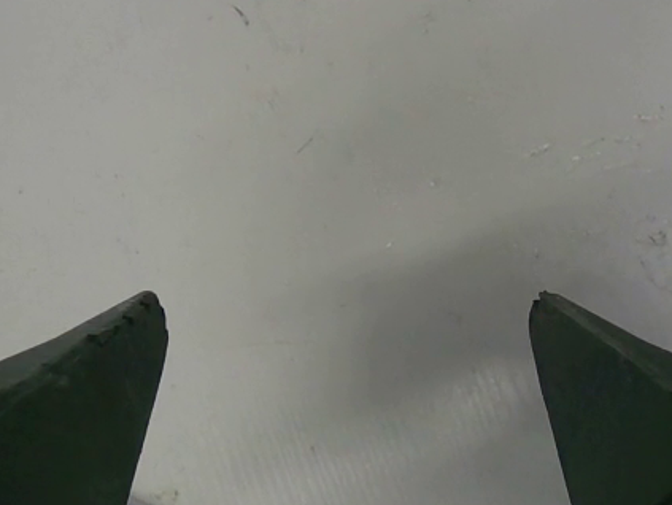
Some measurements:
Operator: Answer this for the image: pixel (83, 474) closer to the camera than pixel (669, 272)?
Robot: yes
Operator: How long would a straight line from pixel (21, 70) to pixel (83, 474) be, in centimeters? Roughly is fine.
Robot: I get 29cm.
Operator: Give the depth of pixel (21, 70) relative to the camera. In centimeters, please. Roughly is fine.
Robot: I'd say 33cm.
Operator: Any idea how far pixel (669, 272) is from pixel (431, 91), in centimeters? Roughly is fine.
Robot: Around 10cm.
